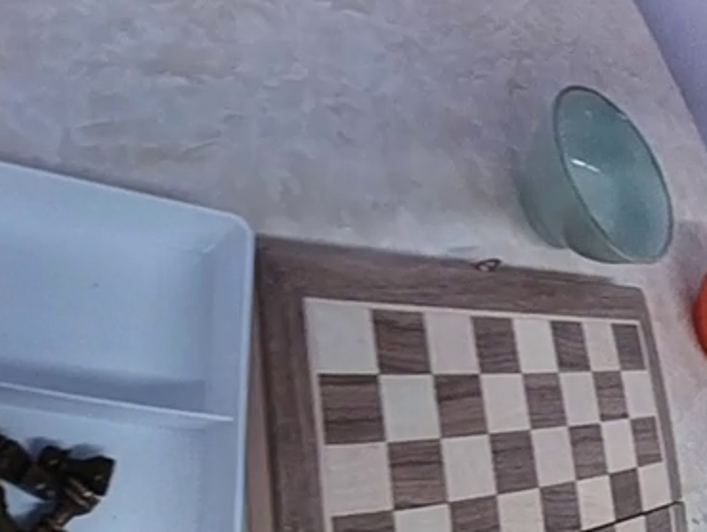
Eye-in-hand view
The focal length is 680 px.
what's the real distance point (209, 289) to point (6, 473)
Use cm. Roughly is fine. 12 cm
Tell me how far into the scene point (356, 354) sits, measured from the camera. Use cm. Roughly is fine. 29 cm
Estimate the distance from the camera to point (325, 226). Use cm. Roughly is fine. 34 cm
More than 10 cm between the camera and point (176, 326)? Yes or no? Yes
Measure point (356, 354) to point (325, 226), straight line. Use cm. Roughly is fine. 8 cm
